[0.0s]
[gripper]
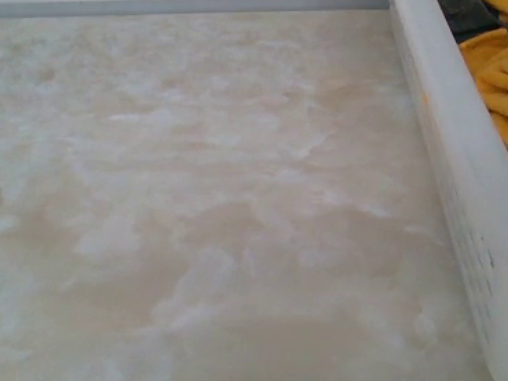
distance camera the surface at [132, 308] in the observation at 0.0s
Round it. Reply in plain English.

In camera coordinates, the surface at [132, 308] in the observation at 0.0s has a depth of 9 inches.

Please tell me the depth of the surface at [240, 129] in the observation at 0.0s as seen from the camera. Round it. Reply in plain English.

The camera is separated from the surface at [240, 129] in the observation at 0.0s by 12 inches.

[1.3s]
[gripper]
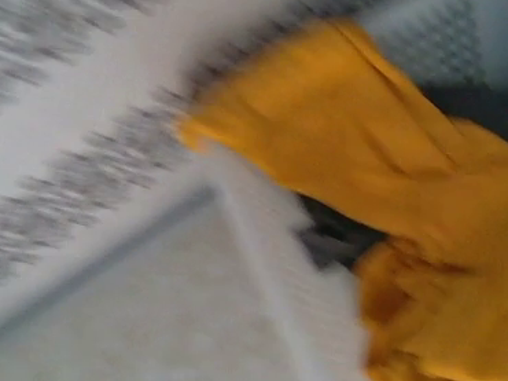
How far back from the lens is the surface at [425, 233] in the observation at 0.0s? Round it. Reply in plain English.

From the look of it, the surface at [425, 233] in the observation at 0.0s is 9 inches from the camera.

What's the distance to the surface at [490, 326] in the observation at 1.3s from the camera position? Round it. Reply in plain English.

The estimated depth of the surface at [490, 326] in the observation at 1.3s from the camera is 9 inches.

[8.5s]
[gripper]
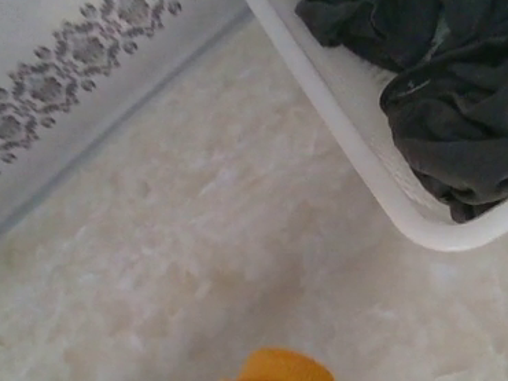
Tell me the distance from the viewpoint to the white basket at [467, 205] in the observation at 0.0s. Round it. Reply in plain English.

The range from the camera to the white basket at [467, 205] in the observation at 0.0s is 4 inches.

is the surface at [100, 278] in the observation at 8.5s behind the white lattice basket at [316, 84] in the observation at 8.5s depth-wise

Yes

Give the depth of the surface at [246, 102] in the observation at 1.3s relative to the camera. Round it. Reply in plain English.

The camera depth at the surface at [246, 102] in the observation at 1.3s is 14 inches.

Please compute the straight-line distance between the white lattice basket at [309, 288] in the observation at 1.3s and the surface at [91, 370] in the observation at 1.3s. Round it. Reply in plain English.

The white lattice basket at [309, 288] in the observation at 1.3s and the surface at [91, 370] in the observation at 1.3s sit about 9 inches from each other.

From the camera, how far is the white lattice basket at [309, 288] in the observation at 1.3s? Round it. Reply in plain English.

The z-distance from the camera to the white lattice basket at [309, 288] in the observation at 1.3s is 13 inches.

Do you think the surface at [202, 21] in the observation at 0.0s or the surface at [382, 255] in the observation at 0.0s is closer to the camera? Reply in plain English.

In the depth comparison of the surface at [202, 21] in the observation at 0.0s and the surface at [382, 255] in the observation at 0.0s, the closer one is the surface at [382, 255] in the observation at 0.0s.

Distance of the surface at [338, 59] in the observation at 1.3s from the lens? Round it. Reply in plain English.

The picture puts the surface at [338, 59] in the observation at 1.3s at a depth of 14 inches.

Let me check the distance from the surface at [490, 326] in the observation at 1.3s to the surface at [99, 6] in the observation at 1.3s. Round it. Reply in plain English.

Between the surface at [490, 326] in the observation at 1.3s and the surface at [99, 6] in the observation at 1.3s, the distance is 11 inches.

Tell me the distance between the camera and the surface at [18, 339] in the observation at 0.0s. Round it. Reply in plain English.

Looking through the camera, the surface at [18, 339] in the observation at 0.0s is about 8 inches away.

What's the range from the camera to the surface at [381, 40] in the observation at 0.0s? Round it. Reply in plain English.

Relative to the camera, the surface at [381, 40] in the observation at 0.0s sits at a depth of 15 inches.

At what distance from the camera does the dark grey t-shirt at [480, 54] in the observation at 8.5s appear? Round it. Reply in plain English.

In camera coordinates, the dark grey t-shirt at [480, 54] in the observation at 8.5s has a depth of 14 inches.

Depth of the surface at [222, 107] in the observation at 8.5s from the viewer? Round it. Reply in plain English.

From the lens, the surface at [222, 107] in the observation at 8.5s is about 21 inches away.

